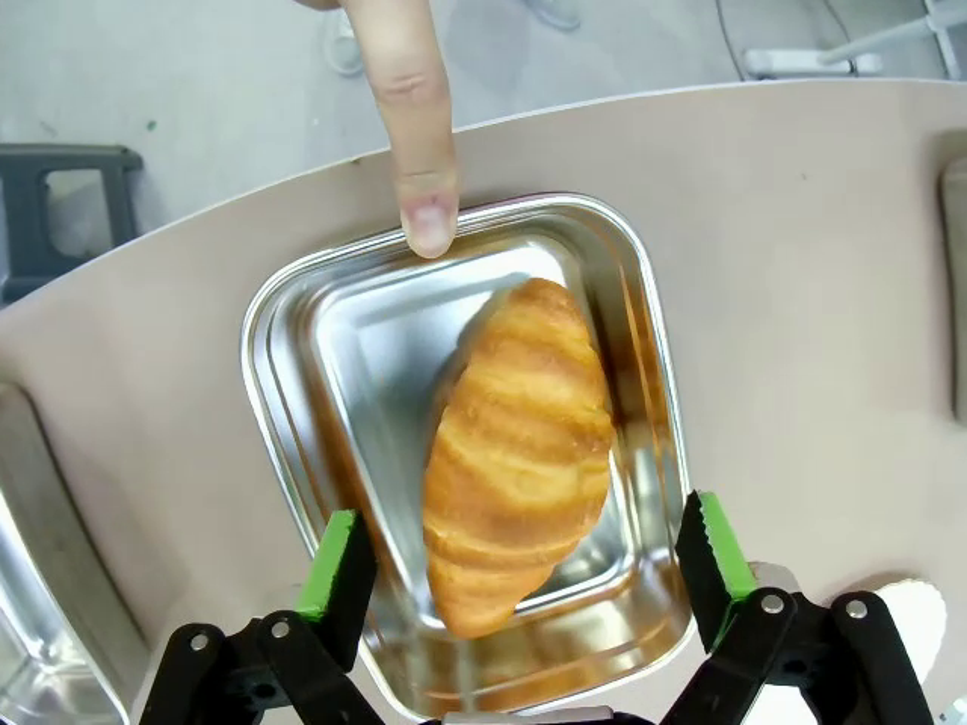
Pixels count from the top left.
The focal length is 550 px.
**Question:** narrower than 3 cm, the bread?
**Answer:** No.

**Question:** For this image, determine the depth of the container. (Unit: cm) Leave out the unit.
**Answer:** 18.9

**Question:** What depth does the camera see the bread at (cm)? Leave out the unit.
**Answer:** 17.7

